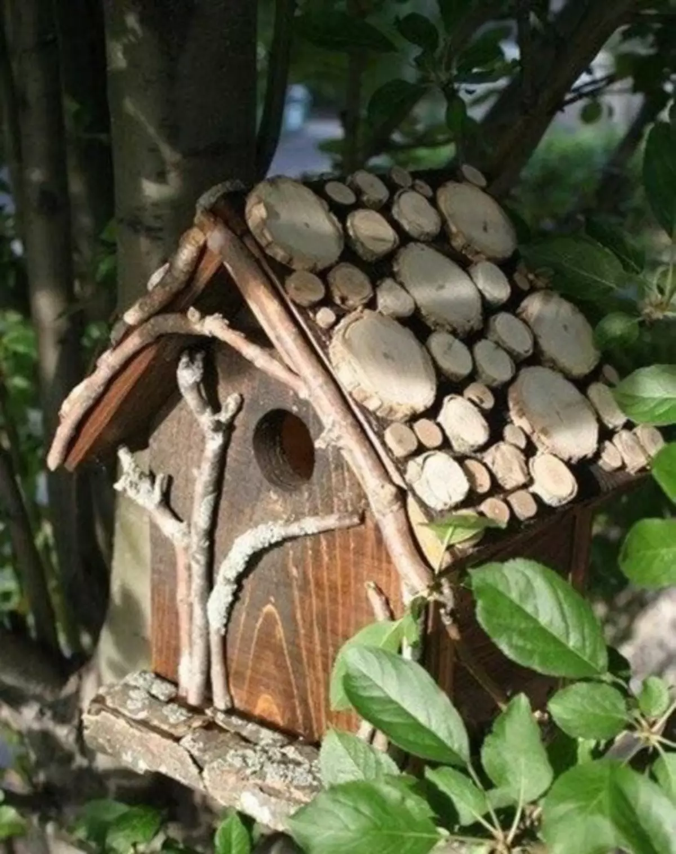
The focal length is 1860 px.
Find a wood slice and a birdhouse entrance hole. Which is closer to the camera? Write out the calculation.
Wood slice: at (382, 365), depth ≈ 74.0 cm
Birdhouse entrance hole: at (284, 449), depth ≈ 88.0 cm
Compare the depths: 74.0 < 88.0
Closer: wood slice
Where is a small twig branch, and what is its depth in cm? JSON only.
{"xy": [204, 510], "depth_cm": 85.0}
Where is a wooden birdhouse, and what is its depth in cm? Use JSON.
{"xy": [336, 458], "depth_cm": 78.6}
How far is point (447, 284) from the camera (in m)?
0.794
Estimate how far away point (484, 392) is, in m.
0.774
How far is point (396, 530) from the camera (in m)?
0.719
